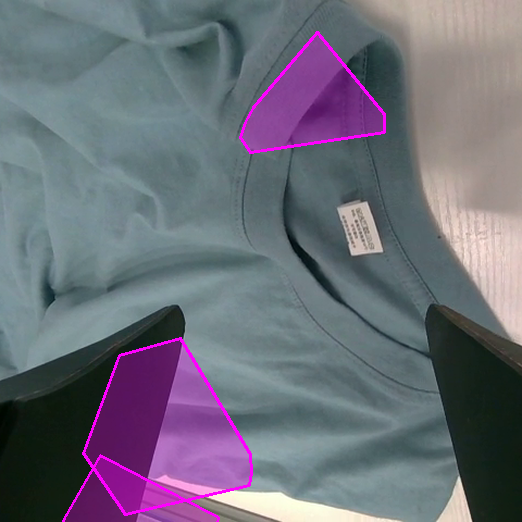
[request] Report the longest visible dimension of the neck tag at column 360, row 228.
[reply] 0.026 meters.
